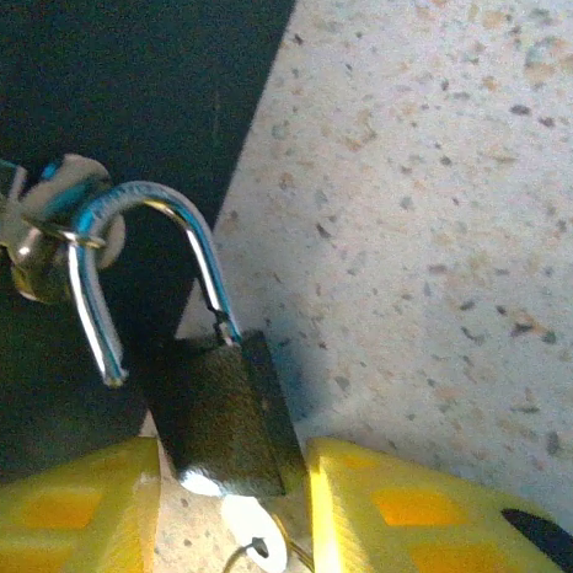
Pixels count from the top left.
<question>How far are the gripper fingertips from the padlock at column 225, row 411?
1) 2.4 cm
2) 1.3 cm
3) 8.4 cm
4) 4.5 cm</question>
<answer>2</answer>
